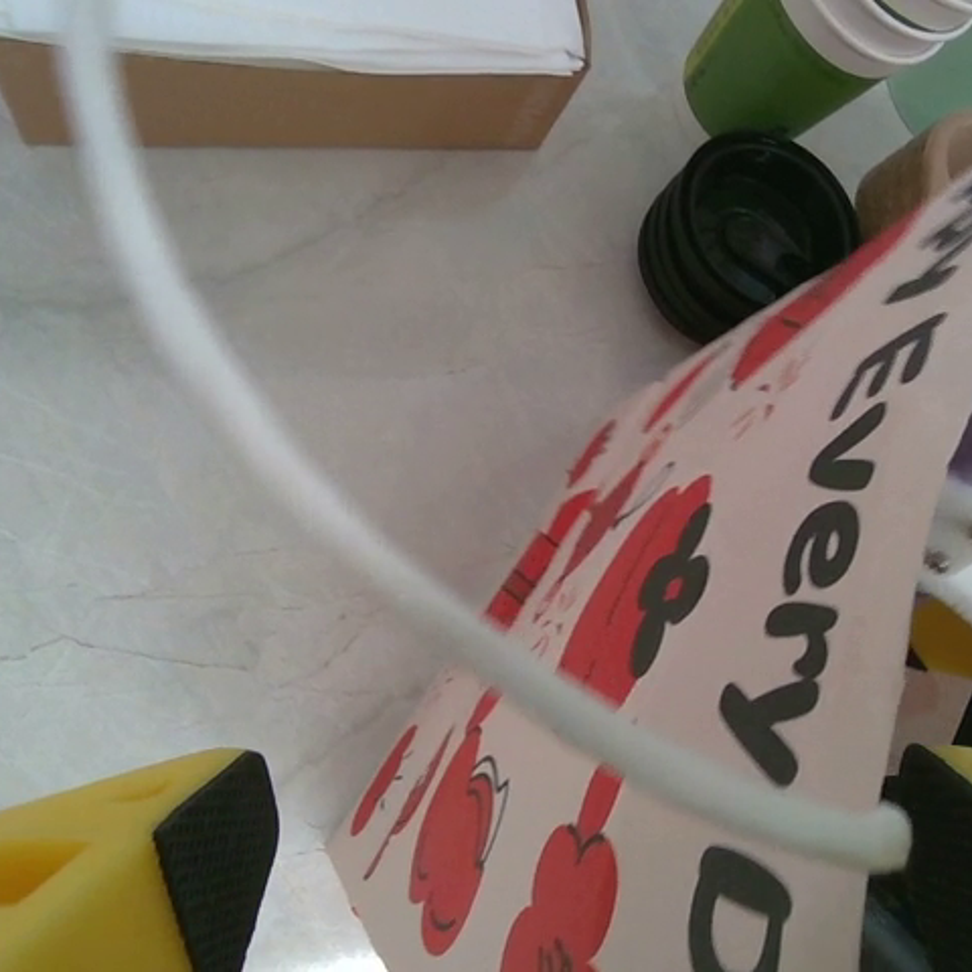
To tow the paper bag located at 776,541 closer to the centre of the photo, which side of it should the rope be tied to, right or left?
left

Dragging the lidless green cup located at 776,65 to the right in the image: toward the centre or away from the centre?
away from the centre

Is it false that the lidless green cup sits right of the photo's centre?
no

